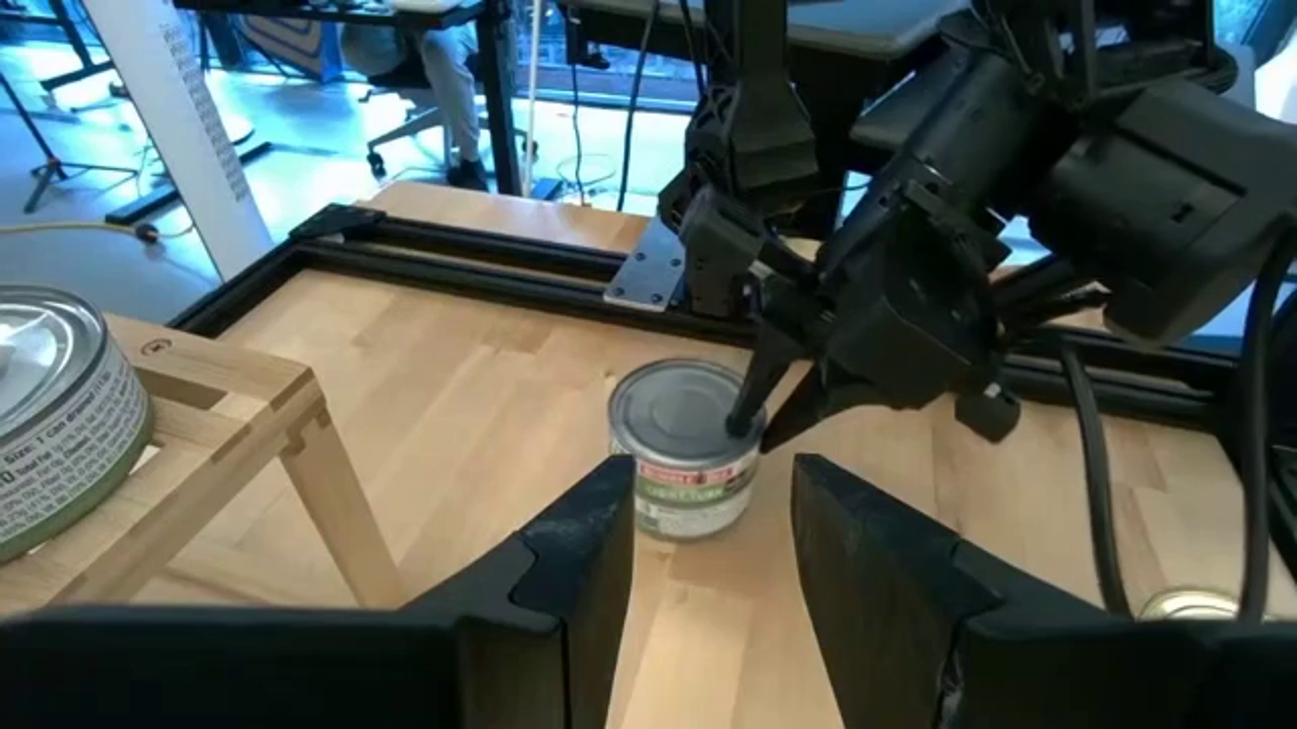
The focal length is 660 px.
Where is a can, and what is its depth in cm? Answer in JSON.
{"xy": [673, 397], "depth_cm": 34.2}
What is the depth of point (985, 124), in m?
0.239
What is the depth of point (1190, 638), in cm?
3.9
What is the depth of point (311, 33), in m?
2.797
